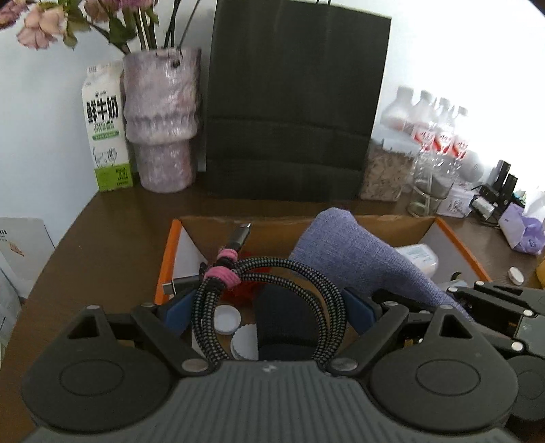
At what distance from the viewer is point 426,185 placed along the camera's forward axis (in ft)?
1.403

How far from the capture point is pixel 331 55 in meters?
0.292

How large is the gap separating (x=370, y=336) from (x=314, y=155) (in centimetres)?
34.7

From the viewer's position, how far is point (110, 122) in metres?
0.334

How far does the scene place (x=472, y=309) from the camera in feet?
0.445

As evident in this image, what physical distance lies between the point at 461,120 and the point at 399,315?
0.578 meters

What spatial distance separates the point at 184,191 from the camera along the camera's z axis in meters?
0.416

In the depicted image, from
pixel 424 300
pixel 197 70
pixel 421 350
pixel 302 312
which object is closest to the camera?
pixel 421 350

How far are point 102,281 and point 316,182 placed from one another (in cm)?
34.7

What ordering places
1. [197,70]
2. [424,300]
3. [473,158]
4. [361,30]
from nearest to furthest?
[424,300] → [361,30] → [197,70] → [473,158]

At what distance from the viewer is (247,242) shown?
0.884 ft

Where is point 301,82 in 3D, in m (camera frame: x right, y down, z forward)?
(0.044, -0.207, 0.318)

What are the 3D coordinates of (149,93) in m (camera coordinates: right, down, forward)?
(-0.170, -0.189, 0.292)

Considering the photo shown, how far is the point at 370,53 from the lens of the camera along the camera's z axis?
279 millimetres

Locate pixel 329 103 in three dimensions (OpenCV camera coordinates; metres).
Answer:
(0.087, -0.182, 0.334)

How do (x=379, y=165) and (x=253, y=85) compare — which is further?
(x=379, y=165)

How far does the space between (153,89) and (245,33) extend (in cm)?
14.9

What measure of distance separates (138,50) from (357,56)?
31.4 centimetres

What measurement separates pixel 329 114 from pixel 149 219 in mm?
309

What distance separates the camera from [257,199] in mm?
420

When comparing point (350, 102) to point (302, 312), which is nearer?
point (302, 312)

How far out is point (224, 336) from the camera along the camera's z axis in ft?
0.712

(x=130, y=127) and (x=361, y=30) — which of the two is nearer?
(x=361, y=30)
